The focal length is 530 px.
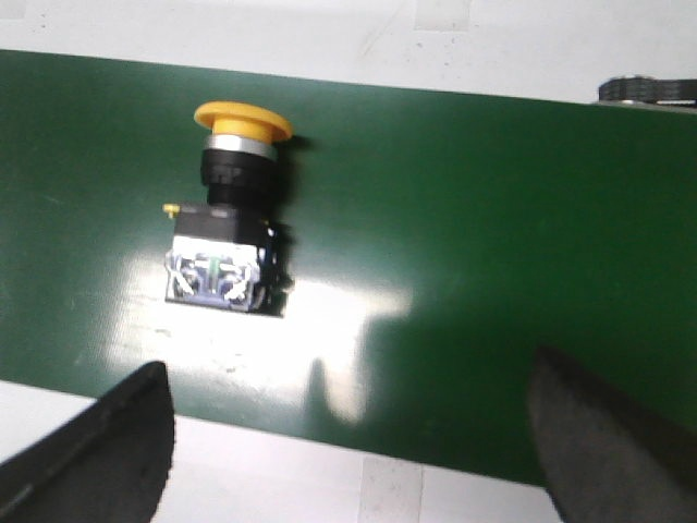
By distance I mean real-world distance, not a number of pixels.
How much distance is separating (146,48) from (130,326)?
0.181 meters

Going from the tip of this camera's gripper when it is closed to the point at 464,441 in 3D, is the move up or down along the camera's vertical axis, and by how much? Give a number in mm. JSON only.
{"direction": "down", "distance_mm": 42}

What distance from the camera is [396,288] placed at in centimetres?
21.9

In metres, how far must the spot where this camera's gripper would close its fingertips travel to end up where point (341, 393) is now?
0.102

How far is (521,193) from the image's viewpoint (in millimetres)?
219

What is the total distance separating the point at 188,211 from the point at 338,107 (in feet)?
0.261

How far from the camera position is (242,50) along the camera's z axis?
316mm

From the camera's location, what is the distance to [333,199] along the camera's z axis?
22.7cm

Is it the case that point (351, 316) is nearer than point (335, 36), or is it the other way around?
point (351, 316)

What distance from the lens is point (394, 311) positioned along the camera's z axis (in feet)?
0.713

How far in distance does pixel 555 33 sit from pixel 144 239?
0.793ft

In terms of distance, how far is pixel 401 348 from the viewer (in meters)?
0.215

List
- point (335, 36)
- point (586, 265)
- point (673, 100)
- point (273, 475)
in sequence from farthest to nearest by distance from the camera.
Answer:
point (335, 36) → point (273, 475) → point (673, 100) → point (586, 265)

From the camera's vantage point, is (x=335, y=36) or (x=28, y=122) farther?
(x=335, y=36)

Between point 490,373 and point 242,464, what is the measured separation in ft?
0.490

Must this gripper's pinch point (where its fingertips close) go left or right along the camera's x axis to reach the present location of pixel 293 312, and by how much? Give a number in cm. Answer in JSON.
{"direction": "left", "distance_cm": 2.4}

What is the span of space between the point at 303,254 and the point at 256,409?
66 mm

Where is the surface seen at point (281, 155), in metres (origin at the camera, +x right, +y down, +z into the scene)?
(-0.028, -0.041, 0.233)

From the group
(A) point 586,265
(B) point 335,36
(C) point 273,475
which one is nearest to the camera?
(A) point 586,265

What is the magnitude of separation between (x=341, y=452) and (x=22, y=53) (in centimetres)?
25.0

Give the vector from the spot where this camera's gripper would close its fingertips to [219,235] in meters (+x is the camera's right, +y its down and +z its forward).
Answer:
(-0.050, -0.037, 0.083)

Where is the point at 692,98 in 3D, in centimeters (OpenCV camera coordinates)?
(14.9, -6.5, 23.2)

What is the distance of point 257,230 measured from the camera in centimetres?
20.3

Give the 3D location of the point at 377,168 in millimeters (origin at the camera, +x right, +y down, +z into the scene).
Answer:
(14, -34, 227)

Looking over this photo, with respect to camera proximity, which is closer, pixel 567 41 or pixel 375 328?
pixel 375 328

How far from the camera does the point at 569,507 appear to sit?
100 mm

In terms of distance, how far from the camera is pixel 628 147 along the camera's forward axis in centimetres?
21.6
